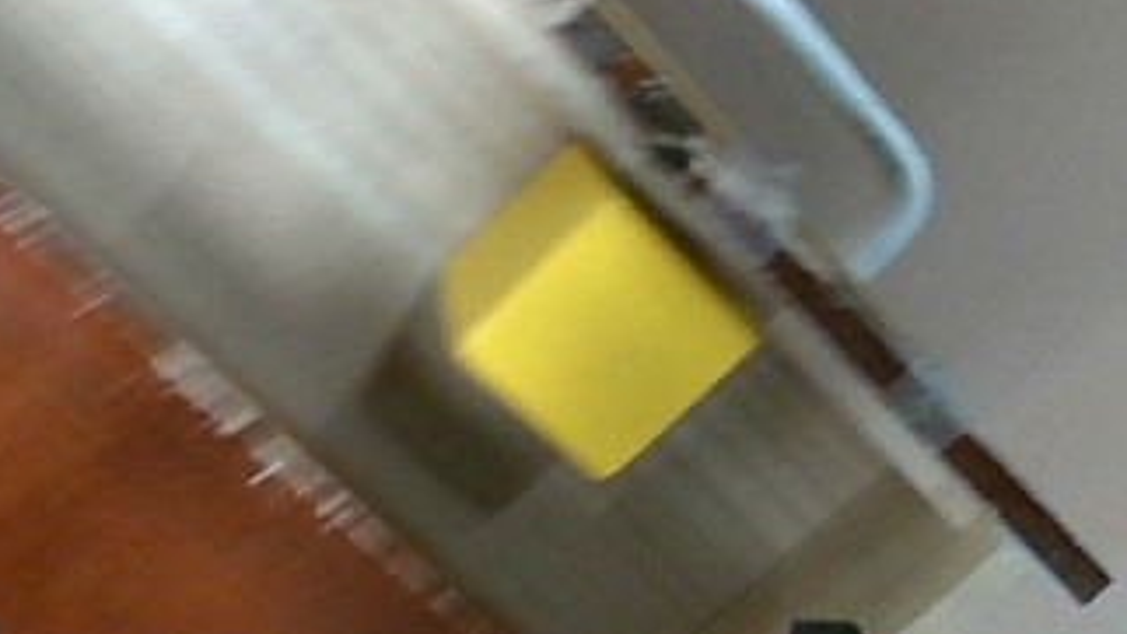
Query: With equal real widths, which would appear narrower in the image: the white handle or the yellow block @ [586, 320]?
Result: The white handle.
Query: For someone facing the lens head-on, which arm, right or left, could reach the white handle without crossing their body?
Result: Left.
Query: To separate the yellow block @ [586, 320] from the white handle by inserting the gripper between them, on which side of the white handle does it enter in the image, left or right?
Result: Left.
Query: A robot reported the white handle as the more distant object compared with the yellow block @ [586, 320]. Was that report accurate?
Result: Yes.
